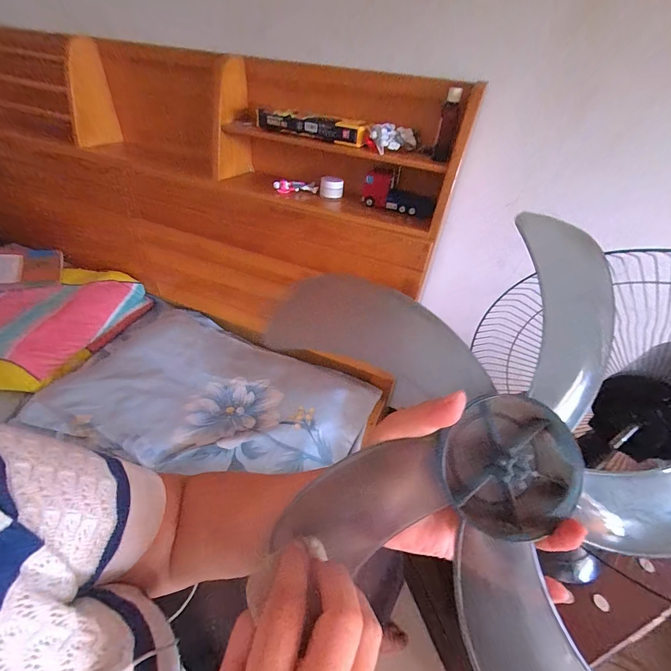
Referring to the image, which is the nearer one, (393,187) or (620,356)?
(620,356)

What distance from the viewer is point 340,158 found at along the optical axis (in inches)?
27.95

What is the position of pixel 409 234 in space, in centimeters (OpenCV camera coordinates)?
(14.4, -19.8, 63.9)

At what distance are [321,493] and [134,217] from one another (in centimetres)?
100.5

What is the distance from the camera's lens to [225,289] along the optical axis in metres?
0.884

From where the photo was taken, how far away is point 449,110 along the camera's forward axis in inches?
23.87

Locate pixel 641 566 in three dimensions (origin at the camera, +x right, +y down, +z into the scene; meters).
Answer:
(0.488, 0.368, 0.519)

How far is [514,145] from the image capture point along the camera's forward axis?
27.88 inches

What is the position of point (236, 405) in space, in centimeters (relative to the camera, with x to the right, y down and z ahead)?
(-22.2, 15.6, 73.2)

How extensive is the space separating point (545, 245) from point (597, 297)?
5.1cm

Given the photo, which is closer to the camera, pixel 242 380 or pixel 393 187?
pixel 393 187

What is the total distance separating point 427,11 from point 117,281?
3.540 feet

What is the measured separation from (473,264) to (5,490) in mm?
867

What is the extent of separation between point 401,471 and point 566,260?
0.193m

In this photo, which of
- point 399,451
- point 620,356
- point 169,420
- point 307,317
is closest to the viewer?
point 399,451

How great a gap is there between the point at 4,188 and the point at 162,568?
56.24 inches

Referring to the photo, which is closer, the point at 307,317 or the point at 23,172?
the point at 307,317

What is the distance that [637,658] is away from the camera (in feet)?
2.651

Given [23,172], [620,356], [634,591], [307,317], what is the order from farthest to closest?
[23,172], [307,317], [634,591], [620,356]

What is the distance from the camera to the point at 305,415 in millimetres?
705

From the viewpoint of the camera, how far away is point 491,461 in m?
0.214

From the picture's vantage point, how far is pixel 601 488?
0.216 meters

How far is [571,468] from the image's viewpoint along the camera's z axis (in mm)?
207
